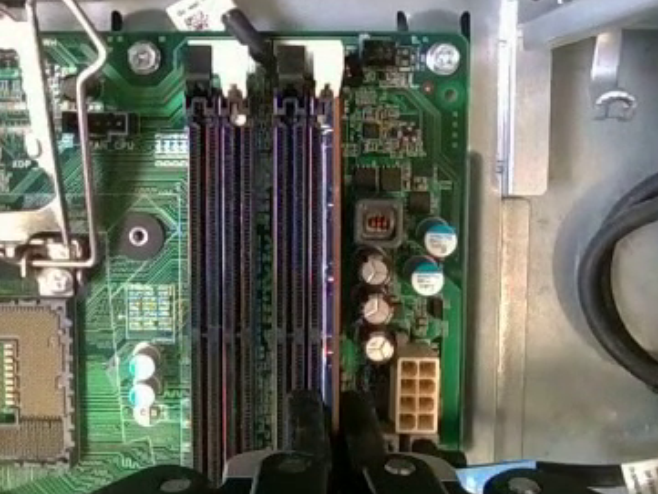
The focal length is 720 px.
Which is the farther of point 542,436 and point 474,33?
point 542,436

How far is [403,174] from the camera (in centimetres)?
17.6

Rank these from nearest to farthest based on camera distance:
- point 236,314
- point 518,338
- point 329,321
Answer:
1. point 329,321
2. point 236,314
3. point 518,338

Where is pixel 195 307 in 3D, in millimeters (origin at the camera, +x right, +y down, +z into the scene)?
(-32, 14, 171)

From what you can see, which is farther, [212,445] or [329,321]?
[212,445]

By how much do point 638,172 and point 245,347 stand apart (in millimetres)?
112

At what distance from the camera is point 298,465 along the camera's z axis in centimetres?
12.2

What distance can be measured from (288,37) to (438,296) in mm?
73

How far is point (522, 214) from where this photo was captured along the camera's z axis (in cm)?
19.3

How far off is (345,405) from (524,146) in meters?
0.078

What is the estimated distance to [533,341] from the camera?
200 mm

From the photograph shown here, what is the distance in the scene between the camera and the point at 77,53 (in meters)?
0.164

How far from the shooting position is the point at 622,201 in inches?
7.58

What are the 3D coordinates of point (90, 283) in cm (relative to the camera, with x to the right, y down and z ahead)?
(-5.9, 0.9, 17.5)

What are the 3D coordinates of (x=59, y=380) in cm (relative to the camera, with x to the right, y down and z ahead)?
(-6.7, 3.3, 17.6)

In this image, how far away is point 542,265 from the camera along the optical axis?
0.644ft

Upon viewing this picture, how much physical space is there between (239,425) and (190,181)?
6.0cm

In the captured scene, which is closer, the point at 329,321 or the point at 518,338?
the point at 329,321

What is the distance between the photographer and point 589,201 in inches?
7.66

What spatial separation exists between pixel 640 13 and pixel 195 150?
0.316ft

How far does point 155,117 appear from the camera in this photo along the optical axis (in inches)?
6.68

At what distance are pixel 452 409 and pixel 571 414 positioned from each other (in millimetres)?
39

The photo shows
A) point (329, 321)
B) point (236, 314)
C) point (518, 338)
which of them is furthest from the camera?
point (518, 338)
